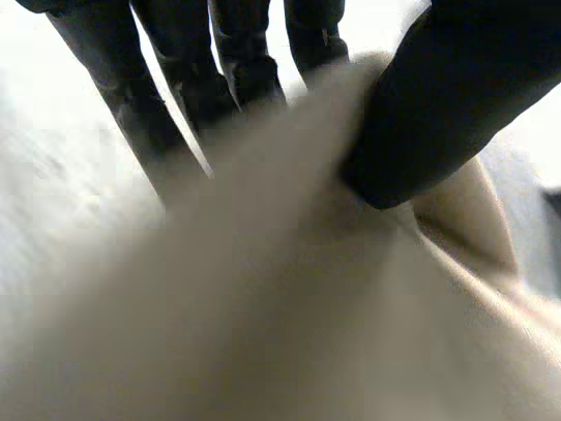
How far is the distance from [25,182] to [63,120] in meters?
0.105

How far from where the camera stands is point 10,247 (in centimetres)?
51.8

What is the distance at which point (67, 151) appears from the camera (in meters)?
0.582

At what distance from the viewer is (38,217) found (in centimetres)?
54.2

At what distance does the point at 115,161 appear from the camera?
61.5cm

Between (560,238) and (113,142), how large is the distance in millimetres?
1542

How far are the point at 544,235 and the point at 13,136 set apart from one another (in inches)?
60.82

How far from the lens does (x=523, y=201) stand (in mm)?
1335

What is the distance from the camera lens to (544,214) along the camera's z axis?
1.410 meters

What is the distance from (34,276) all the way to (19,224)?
2.71 inches

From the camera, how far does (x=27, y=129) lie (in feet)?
1.833

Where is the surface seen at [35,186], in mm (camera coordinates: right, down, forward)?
(-323, -31, 548)

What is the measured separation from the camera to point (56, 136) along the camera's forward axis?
0.578m

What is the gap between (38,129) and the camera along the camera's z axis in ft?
1.860

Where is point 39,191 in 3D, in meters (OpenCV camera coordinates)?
(-0.318, -0.024, 0.550)

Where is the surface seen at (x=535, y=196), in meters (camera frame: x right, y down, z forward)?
(0.907, -0.051, 1.396)
